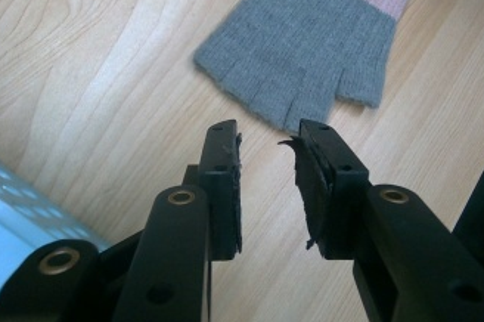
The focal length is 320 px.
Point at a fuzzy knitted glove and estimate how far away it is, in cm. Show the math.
Pixel: (295, 52)
Edges: (195, 53), (387, 53)
Apparent size = 387 − 195 = 192 px
Physical size ≈ 12.5 cm
Depth = focal length × physical size / apparent size = 320 × 12.5 / 192 = 20.8 cm
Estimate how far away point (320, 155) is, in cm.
8.9
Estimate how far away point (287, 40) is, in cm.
20.1
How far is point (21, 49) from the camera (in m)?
0.179
